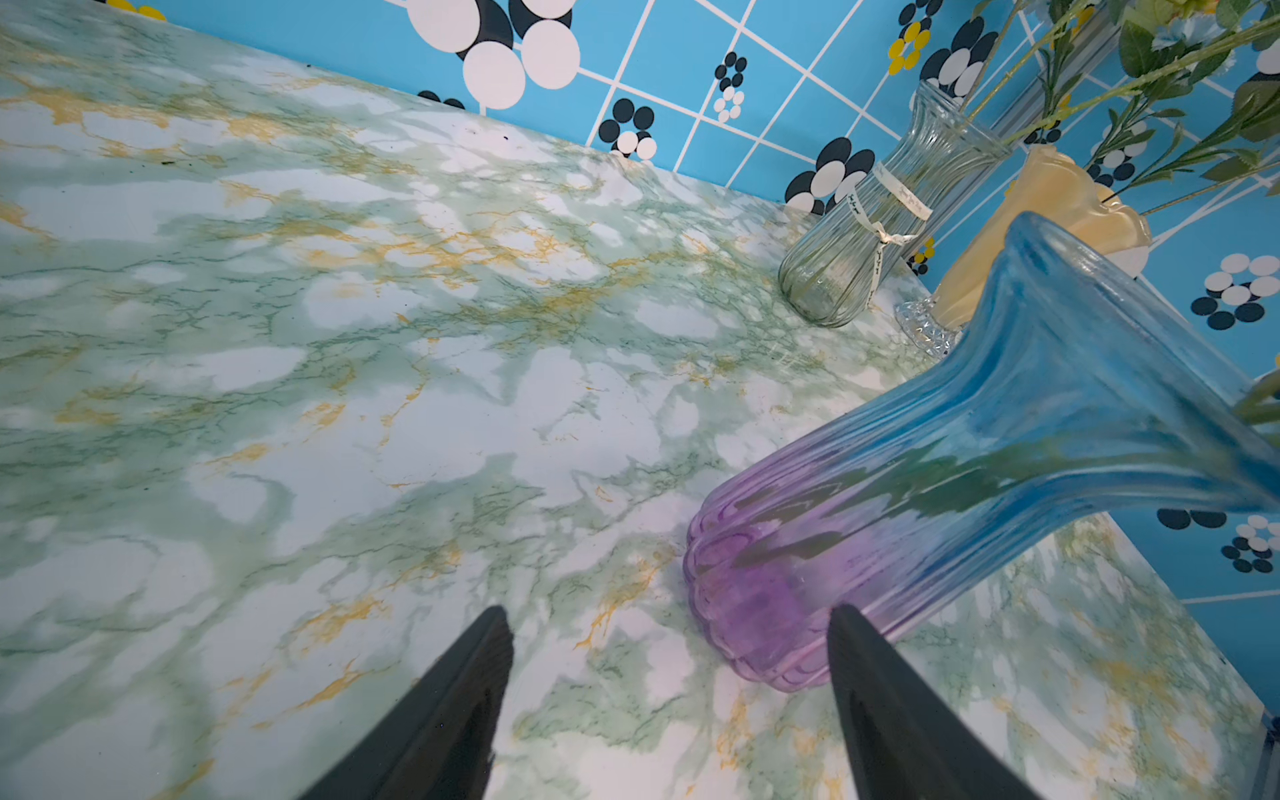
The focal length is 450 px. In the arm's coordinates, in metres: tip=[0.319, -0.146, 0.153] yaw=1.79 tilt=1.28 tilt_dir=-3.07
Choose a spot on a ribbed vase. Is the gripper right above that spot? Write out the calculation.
Ribbed vase: at (969, 471)
Where the gripper would land: (512, 733)
Error right in the image ≈ 0.106 m
Error up in the image ≈ 0.054 m
Image right, in the arm's axes = (cos(yaw), sin(yaw)) = (cos(1.79), sin(1.79)) = (-0.217, 0.976)
Image up, in the arm's axes = (-sin(yaw), cos(yaw)) = (-0.976, -0.217)
Move = error right × image right + error up × image up = 0.106 × (-0.217, 0.976) + 0.054 × (-0.976, -0.217) = (-0.076, 0.092) m
Goal = tip + move = (0.319, -0.146) + (-0.076, 0.092) = (0.243, -0.054) m
Distance to move = √((-0.076)² + 0.092²) = 0.119 m
Lined up (within 0.02 m)? 0.119 ≥ 0.02, so no
